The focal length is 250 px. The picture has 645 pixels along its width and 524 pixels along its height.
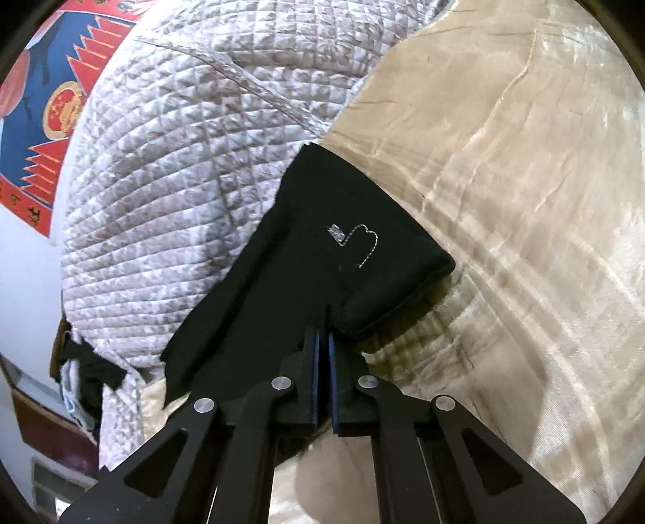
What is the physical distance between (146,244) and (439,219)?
1.688 ft

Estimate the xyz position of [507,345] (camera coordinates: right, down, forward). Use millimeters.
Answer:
(73, 29, 74)

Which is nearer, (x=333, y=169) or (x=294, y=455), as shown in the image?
(x=294, y=455)

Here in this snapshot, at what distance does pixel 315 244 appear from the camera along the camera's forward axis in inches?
8.16

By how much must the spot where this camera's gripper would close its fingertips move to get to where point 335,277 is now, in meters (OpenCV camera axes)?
(0.009, -0.032, 0.046)

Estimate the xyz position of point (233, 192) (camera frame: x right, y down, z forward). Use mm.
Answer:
(-148, -133, 391)

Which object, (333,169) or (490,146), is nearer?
(490,146)

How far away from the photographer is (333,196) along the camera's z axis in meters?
0.20

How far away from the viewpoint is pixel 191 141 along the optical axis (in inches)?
12.21

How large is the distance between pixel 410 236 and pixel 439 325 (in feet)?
0.16

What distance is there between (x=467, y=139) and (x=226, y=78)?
0.36 m

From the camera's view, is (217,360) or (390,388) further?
(217,360)

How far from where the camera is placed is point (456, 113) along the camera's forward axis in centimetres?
13.3

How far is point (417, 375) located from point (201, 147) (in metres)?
0.40

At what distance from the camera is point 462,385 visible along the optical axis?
8.3 centimetres

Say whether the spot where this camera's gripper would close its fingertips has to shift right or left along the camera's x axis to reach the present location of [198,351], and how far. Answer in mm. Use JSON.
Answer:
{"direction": "left", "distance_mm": 185}

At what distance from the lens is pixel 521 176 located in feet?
0.28

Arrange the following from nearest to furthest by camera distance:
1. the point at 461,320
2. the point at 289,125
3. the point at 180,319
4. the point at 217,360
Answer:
the point at 461,320
the point at 217,360
the point at 289,125
the point at 180,319

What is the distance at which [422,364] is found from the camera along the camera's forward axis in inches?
4.06

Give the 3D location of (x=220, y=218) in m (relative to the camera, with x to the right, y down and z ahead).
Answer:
(-0.173, -0.090, 0.397)

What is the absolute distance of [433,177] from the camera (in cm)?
13.2

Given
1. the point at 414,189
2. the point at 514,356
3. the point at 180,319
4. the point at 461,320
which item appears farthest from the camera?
the point at 180,319

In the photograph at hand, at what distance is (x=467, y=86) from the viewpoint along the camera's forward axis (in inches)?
5.15

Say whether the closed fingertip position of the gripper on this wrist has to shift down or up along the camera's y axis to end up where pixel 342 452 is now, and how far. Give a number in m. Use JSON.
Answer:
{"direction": "down", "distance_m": 0.063}

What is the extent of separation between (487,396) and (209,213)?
42.7 centimetres

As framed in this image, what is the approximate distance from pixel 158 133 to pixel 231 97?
0.425ft

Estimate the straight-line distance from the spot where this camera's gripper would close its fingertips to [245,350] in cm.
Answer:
15.1
